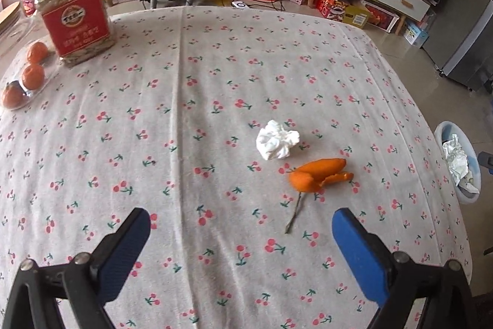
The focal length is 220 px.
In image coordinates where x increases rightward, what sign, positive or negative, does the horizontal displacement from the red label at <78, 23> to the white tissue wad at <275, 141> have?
Positive
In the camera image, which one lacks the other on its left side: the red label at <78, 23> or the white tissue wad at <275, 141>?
The red label
